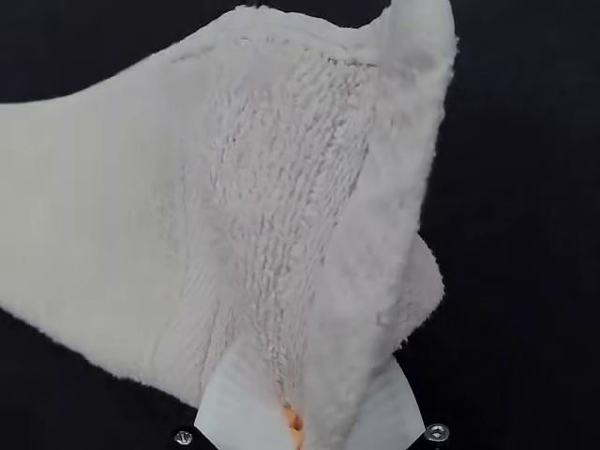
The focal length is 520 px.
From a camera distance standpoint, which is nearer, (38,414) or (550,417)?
(550,417)

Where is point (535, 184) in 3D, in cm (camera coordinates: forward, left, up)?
(16.7, -8.1, 1.8)

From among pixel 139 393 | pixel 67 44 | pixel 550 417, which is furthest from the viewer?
pixel 67 44

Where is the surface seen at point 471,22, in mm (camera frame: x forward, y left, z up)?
(190, -69, 90)

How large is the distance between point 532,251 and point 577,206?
2.4 centimetres

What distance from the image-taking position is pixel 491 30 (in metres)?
0.186

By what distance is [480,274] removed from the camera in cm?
16.6

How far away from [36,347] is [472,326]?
0.194 meters

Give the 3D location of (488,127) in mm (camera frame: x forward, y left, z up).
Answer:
(177, -67, 40)

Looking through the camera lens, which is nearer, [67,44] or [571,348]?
[571,348]

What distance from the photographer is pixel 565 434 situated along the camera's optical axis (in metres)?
0.140

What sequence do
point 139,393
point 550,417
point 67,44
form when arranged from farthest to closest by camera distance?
1. point 67,44
2. point 139,393
3. point 550,417

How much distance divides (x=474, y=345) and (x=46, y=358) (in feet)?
0.609

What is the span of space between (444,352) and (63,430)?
168mm

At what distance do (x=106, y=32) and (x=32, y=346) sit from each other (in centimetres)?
17.9

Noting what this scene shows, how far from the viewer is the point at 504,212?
16.8 cm

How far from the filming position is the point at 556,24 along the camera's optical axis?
0.178 meters

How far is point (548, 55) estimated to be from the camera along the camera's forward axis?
0.176 m

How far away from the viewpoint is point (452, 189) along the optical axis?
17.6 cm

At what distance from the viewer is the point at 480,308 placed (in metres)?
0.163

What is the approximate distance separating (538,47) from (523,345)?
0.389 ft

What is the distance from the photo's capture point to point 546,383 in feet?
0.487

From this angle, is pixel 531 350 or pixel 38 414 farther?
pixel 38 414
